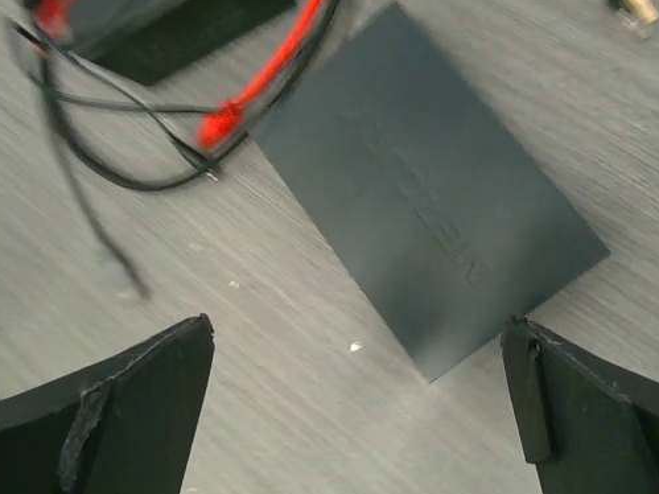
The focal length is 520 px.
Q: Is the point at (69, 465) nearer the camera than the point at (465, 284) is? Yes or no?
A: yes
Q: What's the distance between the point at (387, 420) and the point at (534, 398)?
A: 15.7 centimetres
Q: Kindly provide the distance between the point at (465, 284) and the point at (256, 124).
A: 13.6 centimetres
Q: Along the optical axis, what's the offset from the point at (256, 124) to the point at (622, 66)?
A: -4.1 centimetres
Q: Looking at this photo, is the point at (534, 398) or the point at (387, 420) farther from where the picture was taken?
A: the point at (387, 420)
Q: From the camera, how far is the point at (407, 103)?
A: 24.6 centimetres
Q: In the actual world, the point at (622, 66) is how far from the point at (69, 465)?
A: 26.3 centimetres
